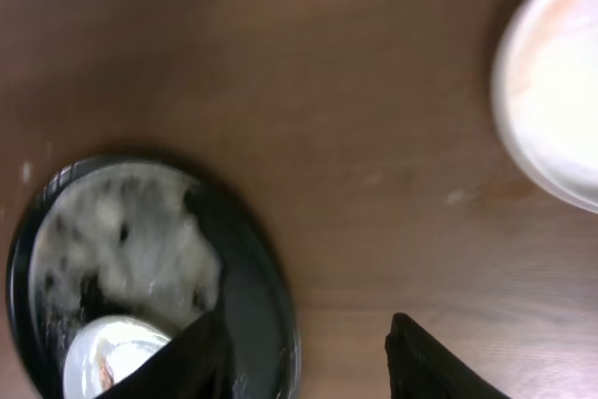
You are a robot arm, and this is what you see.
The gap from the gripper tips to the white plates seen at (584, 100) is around 28.0 centimetres.
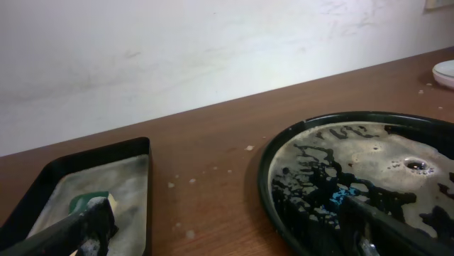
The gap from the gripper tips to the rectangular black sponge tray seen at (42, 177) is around 43.1 centimetres.
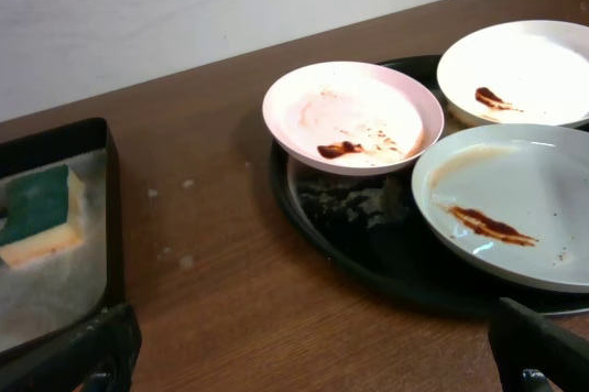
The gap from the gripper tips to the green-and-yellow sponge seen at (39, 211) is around 31.7 centimetres.
